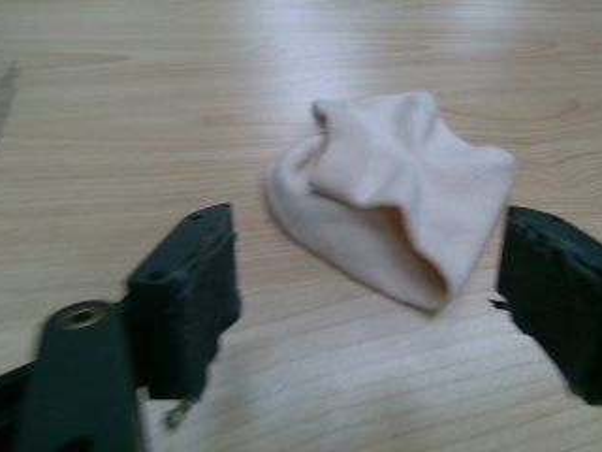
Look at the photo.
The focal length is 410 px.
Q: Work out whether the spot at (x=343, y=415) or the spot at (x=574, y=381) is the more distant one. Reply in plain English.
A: I'd go with the spot at (x=343, y=415).
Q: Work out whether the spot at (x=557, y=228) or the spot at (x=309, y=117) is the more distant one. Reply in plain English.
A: I'd go with the spot at (x=309, y=117).
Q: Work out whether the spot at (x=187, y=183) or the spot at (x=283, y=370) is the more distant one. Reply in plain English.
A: I'd go with the spot at (x=187, y=183).
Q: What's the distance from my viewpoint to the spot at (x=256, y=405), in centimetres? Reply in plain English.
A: Around 12.5 centimeters.
